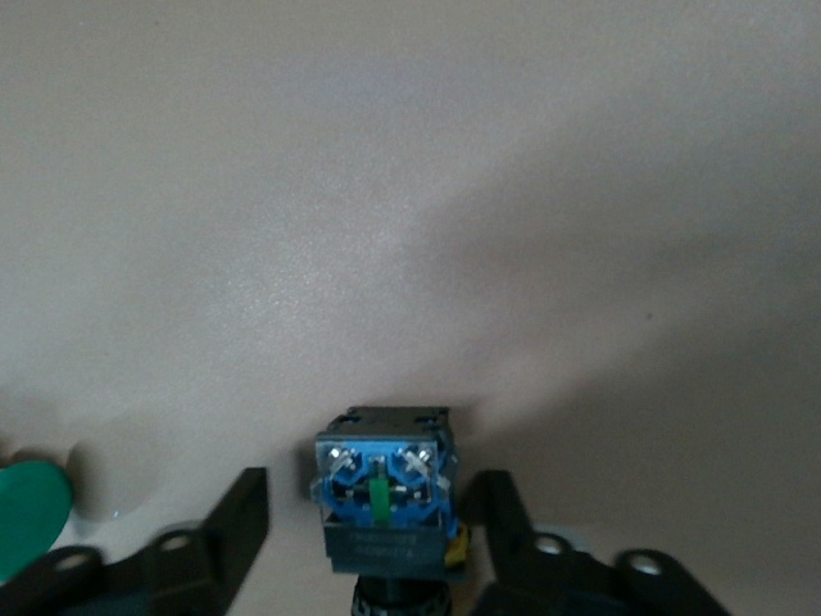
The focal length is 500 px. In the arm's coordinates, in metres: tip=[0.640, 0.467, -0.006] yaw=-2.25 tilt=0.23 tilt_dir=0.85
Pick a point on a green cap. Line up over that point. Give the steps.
Green cap: at (35, 490)
Where the gripper would land: (381, 490)
Error right in the image ≈ -0.114 m
Error up in the image ≈ 0.000 m
Image right, in the arm's axes = (cos(yaw), sin(yaw)) = (cos(-2.25), sin(-2.25)) = (-0.628, -0.778)
Image up, in the arm's axes = (-sin(yaw), cos(yaw)) = (0.778, -0.628)
Move = error right × image right + error up × image up = -0.114 × (-0.628, -0.778) + 0.000 × (0.778, -0.628) = (0.072, 0.089) m
Goal = tip + move = (0.640, 0.467) + (0.072, 0.089) = (0.712, 0.556) m
Distance to move = √(0.072² + 0.089²) = 0.114 m
Already lined up (within 0.02 m)? 0.114 ≥ 0.02, so no
